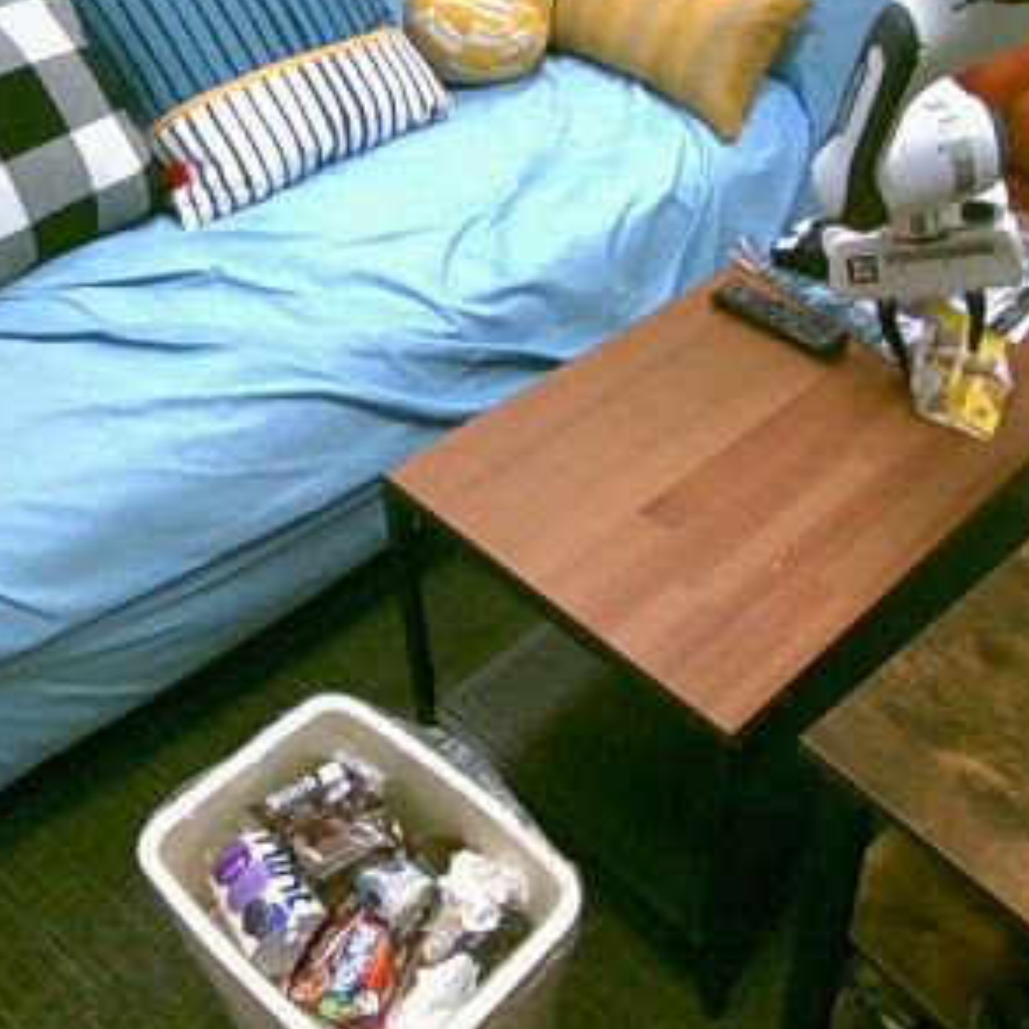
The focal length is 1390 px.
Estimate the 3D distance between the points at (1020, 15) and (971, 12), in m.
0.037
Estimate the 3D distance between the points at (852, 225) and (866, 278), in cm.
18.6
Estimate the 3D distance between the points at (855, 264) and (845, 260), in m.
0.012
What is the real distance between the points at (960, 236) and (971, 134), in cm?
16.3
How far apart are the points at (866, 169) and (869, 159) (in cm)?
1.2
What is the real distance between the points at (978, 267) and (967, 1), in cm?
39.5
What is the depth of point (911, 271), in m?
1.410
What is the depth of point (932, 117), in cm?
124.3
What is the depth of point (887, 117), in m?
1.146
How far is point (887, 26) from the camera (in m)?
1.111
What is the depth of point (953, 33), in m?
1.076
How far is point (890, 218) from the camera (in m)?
1.237
